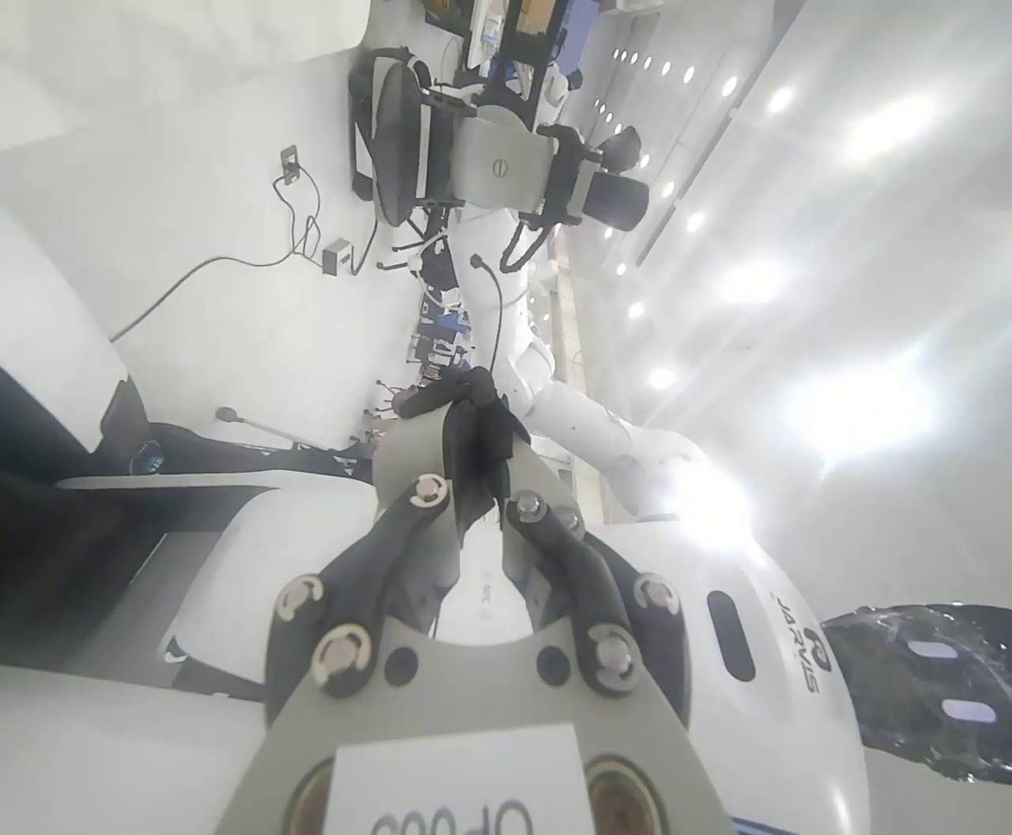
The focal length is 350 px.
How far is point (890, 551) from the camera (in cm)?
334.3
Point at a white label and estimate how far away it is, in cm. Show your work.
Pixel: (518, 781)
Edges: (333, 779), (584, 779)
Size in the image = 584 - 333 = 251 px
Actual size ≈ 3.3 cm
Depth = focal length × actual size / size in the image = 350 × 3.3 / 251 = 4.6 cm
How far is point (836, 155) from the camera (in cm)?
369.3
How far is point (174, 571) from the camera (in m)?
0.493
